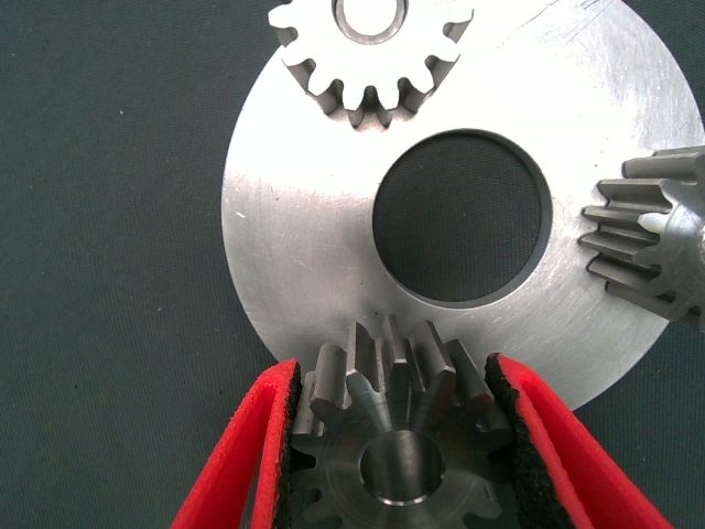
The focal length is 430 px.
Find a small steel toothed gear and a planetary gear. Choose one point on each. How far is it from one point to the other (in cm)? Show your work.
Small steel toothed gear: at (400, 421), depth ≈ 7.8 cm
Planetary gear: at (354, 71), depth ≈ 8.8 cm
Difference in the image plane ≈ 7.0 cm
Depth difference = 8.8 − 7.8 = 1.0 cm
Straight-line distance = √(difference in the image plane² + depth difference²) = √(7.0² + 1.0²) = 7.1 cm
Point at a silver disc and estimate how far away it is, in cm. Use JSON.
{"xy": [574, 82], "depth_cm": 11.2}
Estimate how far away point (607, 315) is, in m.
0.12
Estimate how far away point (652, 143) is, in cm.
11.5
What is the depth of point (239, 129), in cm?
11.6
